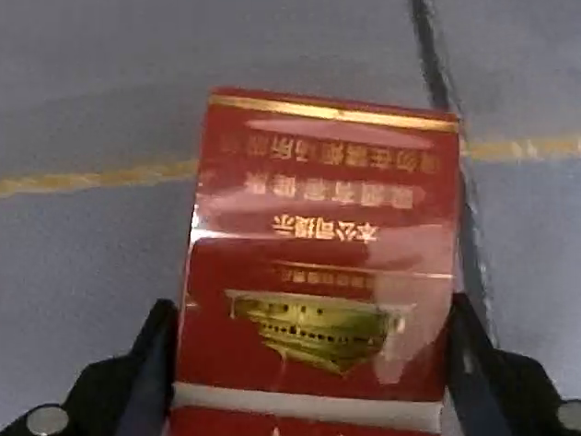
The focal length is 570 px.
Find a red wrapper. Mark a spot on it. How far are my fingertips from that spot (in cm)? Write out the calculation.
Where the fingertips would meet: pixel (322, 323), depth: about 12.9 cm
Red wrapper: pixel (321, 259), depth: about 10.8 cm
Forward = object depth - fingertip depth = 10.8 - 12.9 = -2.1 cm
Right of the fingertips: about 0.0 cm
Down from the fingertips: about -1.9 cm
Distance = sqrt(forward^2 + right^2 + down^2) = sqrt((-2.1)^2 + 0.0^2 + (-1.9)^2) = 2.8 cm
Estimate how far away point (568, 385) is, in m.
0.128
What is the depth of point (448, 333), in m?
0.106
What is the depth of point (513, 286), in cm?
13.5
